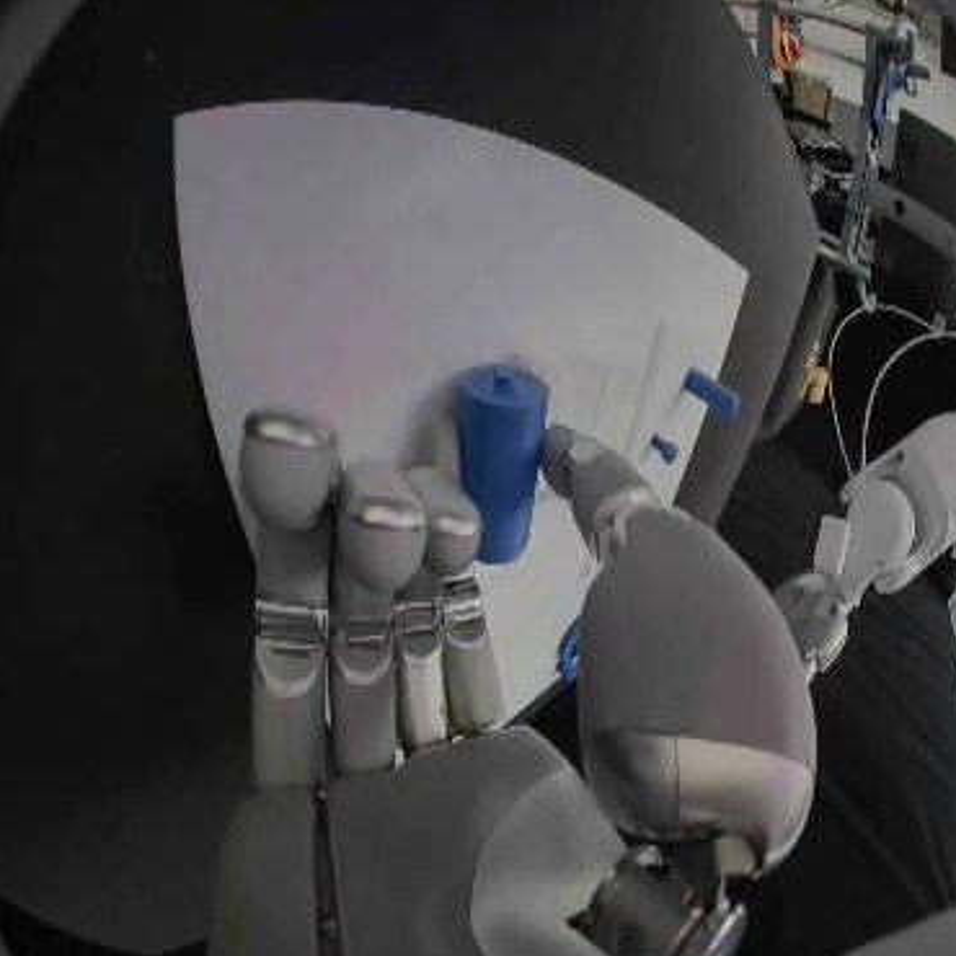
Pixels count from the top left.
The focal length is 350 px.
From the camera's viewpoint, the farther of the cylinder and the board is the cylinder.
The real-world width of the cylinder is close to three centimetres.
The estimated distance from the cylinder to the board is six centimetres.
